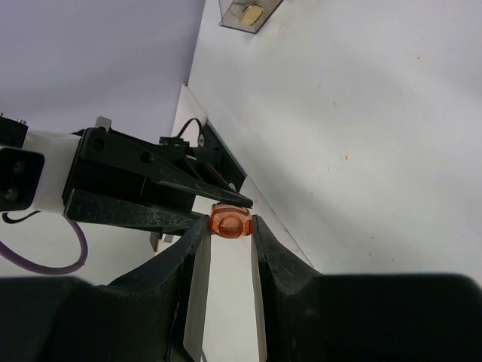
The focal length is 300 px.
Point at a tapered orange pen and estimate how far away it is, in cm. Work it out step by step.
Location: (230, 222)
Opposite edges: (227, 238), (235, 205)
Size in the image = sqrt((235 - 227)^2 + (238 - 205)^2) = 34 px
Real size: about 1.8 cm
Depth = focal length * real size / size in the image = 300 * 1.8 / 34 = 15.9 cm
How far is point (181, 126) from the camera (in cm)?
78.3
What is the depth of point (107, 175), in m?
0.214
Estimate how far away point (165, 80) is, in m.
0.742
